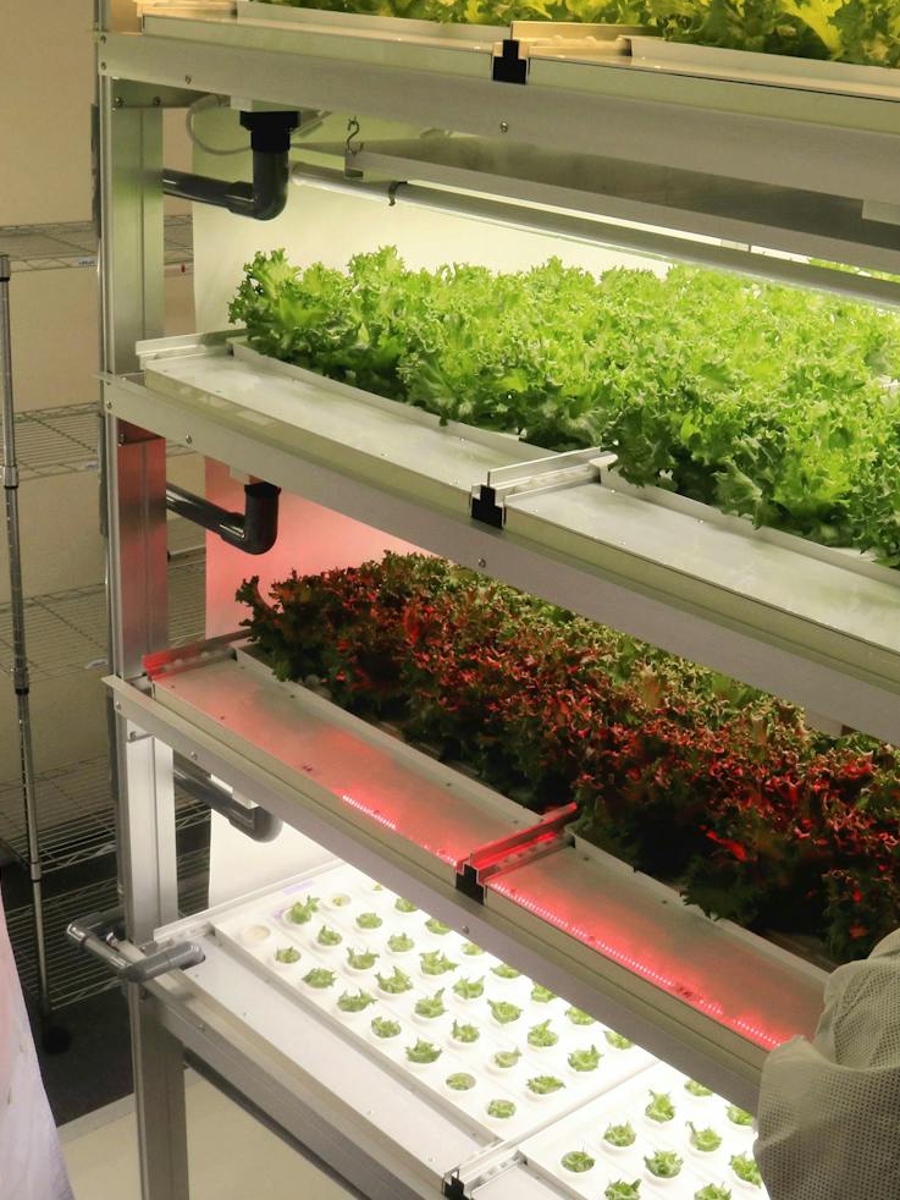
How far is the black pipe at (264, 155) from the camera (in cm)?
283.0
